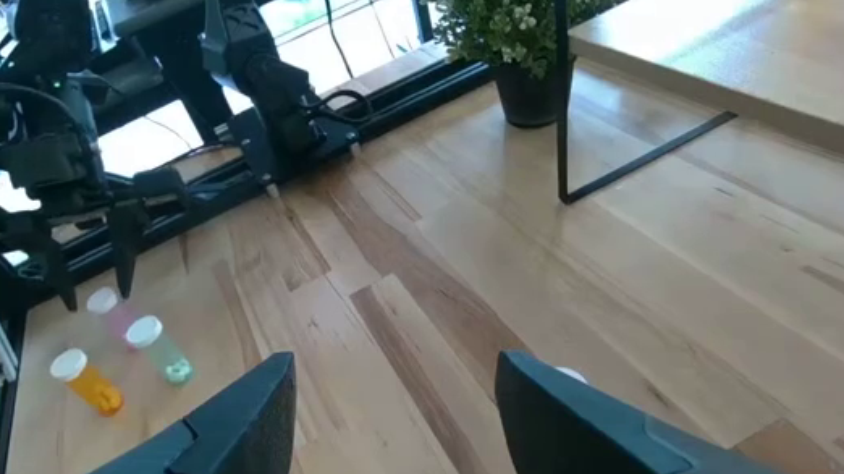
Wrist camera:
- Is the white cap at column 70, row 363 less than 50 centimeters away from the gripper tips or not?
- Yes
